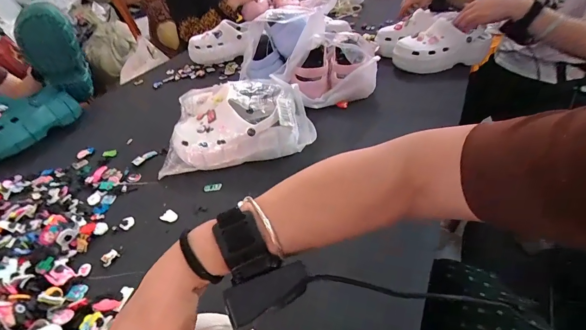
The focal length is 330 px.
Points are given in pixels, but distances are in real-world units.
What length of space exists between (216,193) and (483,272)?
20.43 inches

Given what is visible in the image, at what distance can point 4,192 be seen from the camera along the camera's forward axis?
2.153ft

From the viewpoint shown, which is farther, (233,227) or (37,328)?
(37,328)

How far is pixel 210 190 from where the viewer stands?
0.613m

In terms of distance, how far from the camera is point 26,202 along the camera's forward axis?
61.6 cm

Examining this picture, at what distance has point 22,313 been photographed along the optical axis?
1.360 ft

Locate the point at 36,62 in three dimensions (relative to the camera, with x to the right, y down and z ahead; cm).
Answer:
(-60.5, -24.1, 78.1)

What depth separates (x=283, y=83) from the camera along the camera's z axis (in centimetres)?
72.0

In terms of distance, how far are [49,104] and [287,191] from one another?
79.3 cm

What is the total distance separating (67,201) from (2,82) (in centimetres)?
59.6

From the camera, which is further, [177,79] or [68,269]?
[177,79]

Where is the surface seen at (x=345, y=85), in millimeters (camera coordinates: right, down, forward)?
(125, -186, 781)

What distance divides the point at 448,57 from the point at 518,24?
174 mm

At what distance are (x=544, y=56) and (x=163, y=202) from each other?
111.3 cm

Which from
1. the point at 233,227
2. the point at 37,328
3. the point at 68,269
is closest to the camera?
the point at 233,227

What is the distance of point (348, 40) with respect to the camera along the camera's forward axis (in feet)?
2.442

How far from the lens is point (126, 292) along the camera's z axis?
457 mm

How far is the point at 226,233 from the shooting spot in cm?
27.1

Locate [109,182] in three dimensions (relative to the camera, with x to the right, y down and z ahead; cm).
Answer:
(-35.6, 3.4, 64.3)

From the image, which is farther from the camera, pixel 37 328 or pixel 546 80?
pixel 546 80

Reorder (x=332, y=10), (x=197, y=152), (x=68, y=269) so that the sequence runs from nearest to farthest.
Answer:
(x=68, y=269) < (x=197, y=152) < (x=332, y=10)

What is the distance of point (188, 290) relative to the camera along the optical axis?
0.897 ft

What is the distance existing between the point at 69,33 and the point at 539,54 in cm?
126.9
